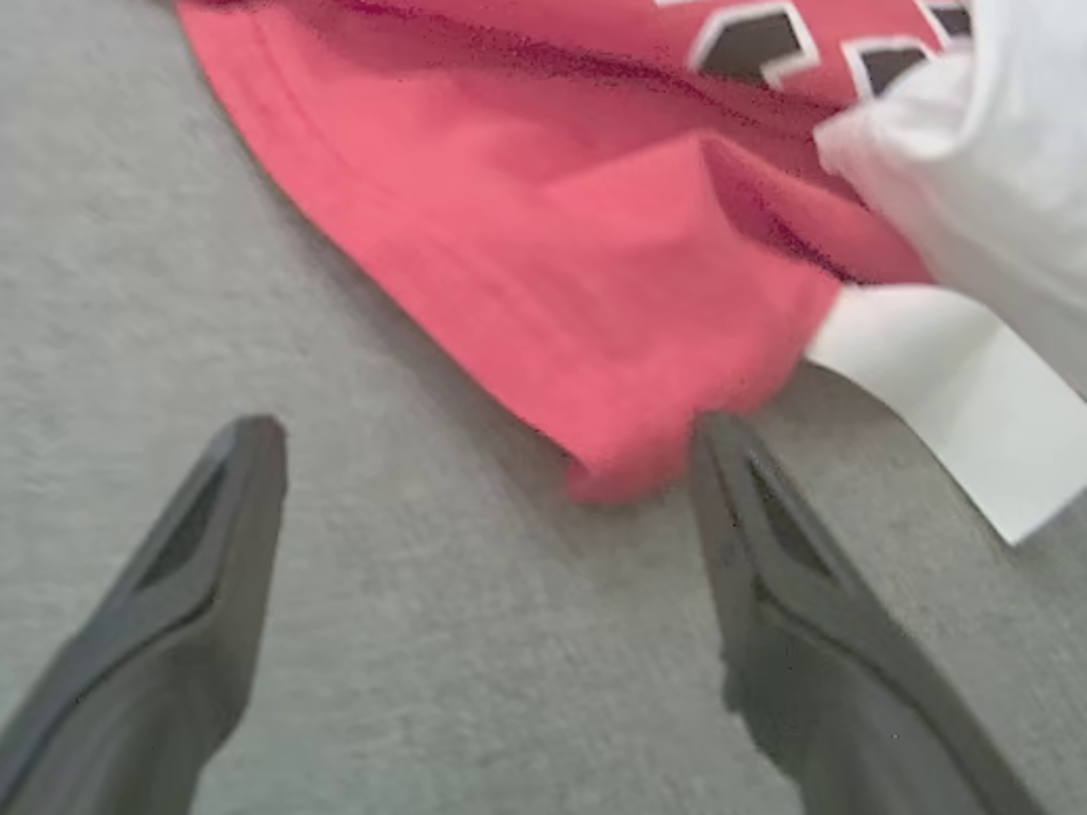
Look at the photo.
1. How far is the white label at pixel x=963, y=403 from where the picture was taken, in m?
0.190 m
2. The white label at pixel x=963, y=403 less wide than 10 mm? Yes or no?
no
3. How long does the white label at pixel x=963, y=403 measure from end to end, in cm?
5.2 cm
